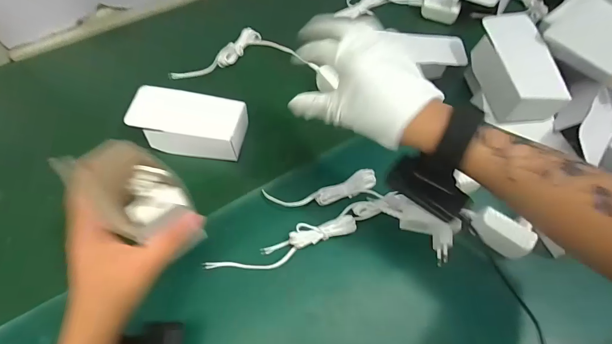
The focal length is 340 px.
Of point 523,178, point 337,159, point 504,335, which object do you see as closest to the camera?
point 523,178

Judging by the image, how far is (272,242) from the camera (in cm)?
38.2

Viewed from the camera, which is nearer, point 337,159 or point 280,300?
point 280,300

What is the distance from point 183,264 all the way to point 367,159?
251 mm

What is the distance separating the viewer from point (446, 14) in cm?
56.6

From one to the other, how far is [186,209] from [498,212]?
12.48 inches

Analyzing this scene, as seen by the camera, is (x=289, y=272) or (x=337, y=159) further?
(x=337, y=159)

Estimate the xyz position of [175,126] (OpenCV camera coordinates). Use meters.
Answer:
(-0.164, -0.057, 0.424)

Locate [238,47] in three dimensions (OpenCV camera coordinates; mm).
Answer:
(-106, -196, 531)

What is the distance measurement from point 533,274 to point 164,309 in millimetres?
397

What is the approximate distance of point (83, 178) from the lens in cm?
24.7

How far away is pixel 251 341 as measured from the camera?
0.35 m

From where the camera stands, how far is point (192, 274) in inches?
14.23

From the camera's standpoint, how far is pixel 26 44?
0.54 meters

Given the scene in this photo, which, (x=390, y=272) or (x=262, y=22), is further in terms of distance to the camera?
(x=262, y=22)

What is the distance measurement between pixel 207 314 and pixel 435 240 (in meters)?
0.26

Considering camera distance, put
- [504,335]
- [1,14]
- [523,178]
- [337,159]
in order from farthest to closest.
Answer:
[1,14] → [337,159] → [504,335] → [523,178]

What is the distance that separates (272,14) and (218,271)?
0.45 metres

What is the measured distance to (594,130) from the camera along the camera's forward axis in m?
0.42

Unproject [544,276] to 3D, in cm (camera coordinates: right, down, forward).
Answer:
(25.4, 11.1, 35.8)

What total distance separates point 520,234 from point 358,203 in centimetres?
17.0

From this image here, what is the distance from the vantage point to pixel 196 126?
422 millimetres

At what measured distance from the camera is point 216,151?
1.401ft
